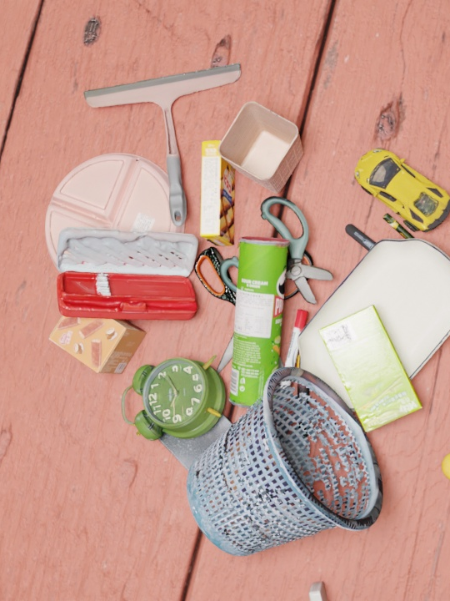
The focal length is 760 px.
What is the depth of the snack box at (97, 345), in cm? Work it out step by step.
Edge pixels: (49, 336), (145, 336)
Real size across the view ≈ 14.2 cm
Apparent size = 145 − 49 = 96 px
Depth = focal length × real size ÷ apparent size = 760 × 14.2 ÷ 96 = 112.4 cm
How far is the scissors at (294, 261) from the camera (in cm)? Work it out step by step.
Edge pixels: (291, 201), (232, 291)
Real size across the view ≈ 15.6 cm
Apparent size = √((291 − 232)² + (291 − 201)²) = 108 px
Depth = focal length × real size ÷ apparent size = 760 × 15.6 ÷ 108 = 109.8 cm
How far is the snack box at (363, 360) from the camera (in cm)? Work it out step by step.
Edge pixels: (346, 317), (393, 420)
Real size across the view ≈ 15.7 cm
Apparent size = √((393 − 346)² + (420 − 317)²) = 113 px
Depth = focal length × real size ÷ apparent size = 760 × 15.7 ÷ 113 = 105.6 cm
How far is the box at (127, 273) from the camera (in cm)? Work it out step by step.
Edge pixels: (56, 266), (191, 271)
Real size across the view ≈ 19.3 cm
Apparent size = √((191 − 56)² + (271 − 266)²) = 135 px
Depth = focal length × real size ÷ apparent size = 760 × 19.3 ÷ 135 = 108.7 cm
